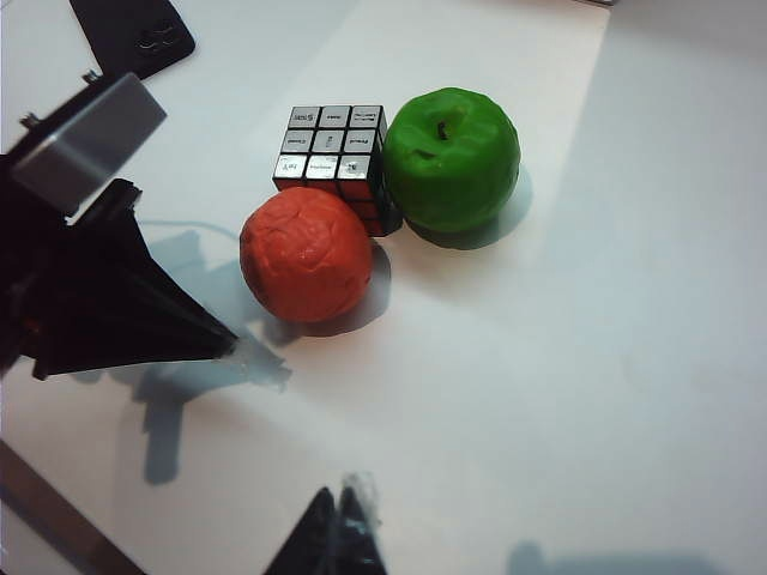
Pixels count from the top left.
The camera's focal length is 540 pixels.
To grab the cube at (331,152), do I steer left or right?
left
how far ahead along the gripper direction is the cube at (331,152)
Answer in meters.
0.243
